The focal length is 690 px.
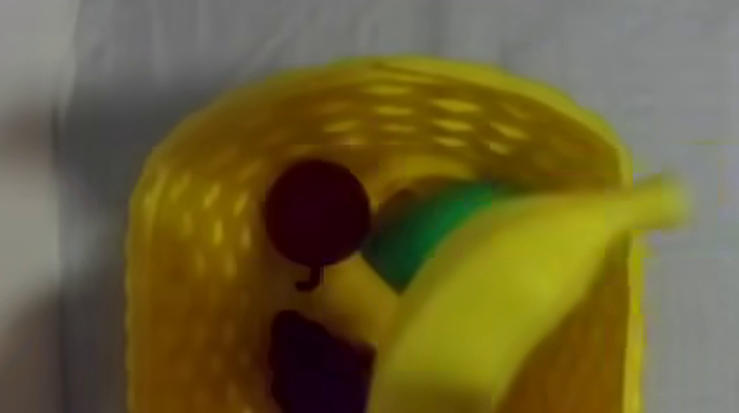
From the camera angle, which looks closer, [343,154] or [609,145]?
[609,145]

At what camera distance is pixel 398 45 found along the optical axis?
36.1 centimetres

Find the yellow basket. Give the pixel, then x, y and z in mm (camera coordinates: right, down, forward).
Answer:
[167, 272], at (-83, 26, 273)

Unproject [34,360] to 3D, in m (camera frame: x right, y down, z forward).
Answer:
(-0.190, 0.084, 0.346)

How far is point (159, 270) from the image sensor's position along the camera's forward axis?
26.8 cm

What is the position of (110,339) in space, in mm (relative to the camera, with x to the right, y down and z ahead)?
(-154, 77, 378)

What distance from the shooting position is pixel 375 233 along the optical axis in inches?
12.17

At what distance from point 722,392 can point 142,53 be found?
38.0cm

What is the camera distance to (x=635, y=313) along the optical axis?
232 mm

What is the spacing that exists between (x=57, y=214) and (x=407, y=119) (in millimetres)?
227

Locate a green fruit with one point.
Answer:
[423, 233]

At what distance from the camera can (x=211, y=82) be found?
0.38 metres

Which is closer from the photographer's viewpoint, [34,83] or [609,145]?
[609,145]

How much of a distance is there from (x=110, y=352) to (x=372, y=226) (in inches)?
7.30

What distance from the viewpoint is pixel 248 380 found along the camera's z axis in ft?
1.02

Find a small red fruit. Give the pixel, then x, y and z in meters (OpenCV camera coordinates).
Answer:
(317, 210), at (-0.023, 0.002, 0.309)

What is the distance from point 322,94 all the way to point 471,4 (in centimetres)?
13.0

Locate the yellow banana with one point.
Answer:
[476, 360]

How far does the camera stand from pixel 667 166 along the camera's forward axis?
1.086 feet

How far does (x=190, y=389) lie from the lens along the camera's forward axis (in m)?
0.28
